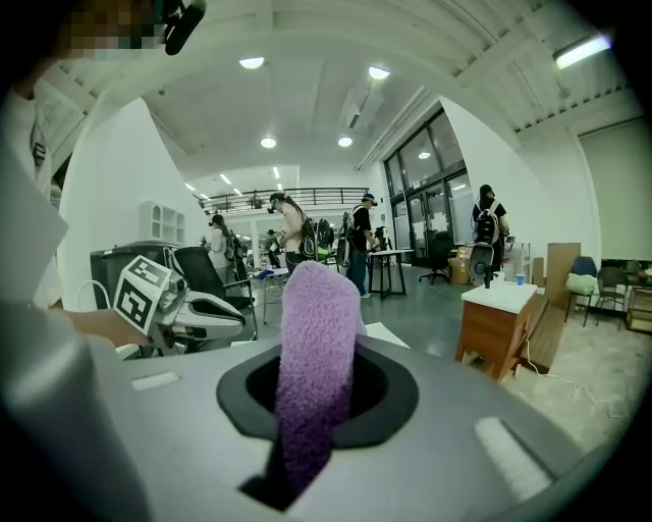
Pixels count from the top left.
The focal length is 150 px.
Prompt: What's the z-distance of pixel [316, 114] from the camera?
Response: Roughly 4.161 m.

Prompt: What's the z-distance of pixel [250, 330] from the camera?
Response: Roughly 1.702 m.

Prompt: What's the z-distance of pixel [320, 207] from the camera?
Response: Roughly 6.403 m.

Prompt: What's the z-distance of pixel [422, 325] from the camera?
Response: Roughly 1.489 m.

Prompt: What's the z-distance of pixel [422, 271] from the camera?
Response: Roughly 3.929 m.

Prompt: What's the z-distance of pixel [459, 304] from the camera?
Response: Roughly 1.732 m.

